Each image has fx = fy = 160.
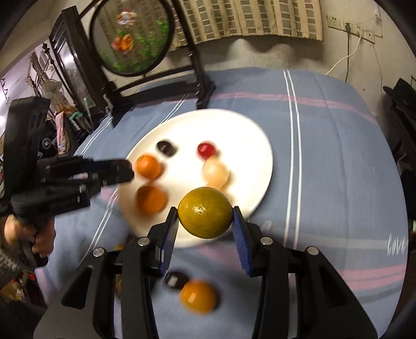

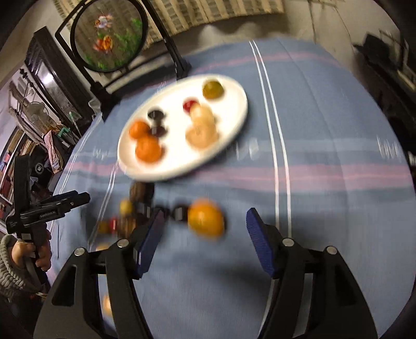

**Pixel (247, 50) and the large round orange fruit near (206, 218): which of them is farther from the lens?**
pixel (247, 50)

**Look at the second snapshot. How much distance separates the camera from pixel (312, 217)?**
about 131 mm

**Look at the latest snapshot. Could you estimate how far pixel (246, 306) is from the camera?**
about 112 mm

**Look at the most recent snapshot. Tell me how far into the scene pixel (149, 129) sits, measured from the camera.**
about 282 mm

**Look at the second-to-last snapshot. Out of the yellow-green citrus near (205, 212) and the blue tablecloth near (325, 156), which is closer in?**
the yellow-green citrus

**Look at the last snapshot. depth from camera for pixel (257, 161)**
about 195 mm

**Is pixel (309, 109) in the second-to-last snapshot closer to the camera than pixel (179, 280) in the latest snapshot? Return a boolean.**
false

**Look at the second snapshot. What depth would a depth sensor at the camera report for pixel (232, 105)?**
about 253 mm

